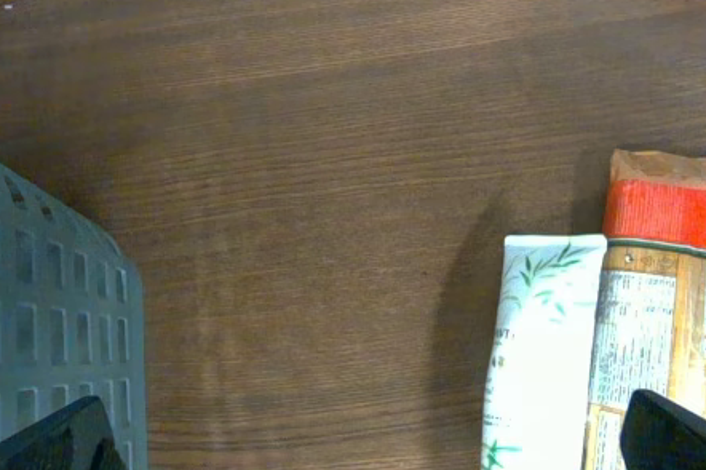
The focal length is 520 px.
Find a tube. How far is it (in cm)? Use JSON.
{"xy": [537, 379], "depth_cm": 29.6}
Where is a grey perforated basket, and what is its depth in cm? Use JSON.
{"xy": [2, 285], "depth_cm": 21.7}
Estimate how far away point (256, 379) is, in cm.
35.6
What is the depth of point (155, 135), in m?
0.41
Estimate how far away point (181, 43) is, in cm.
42.3
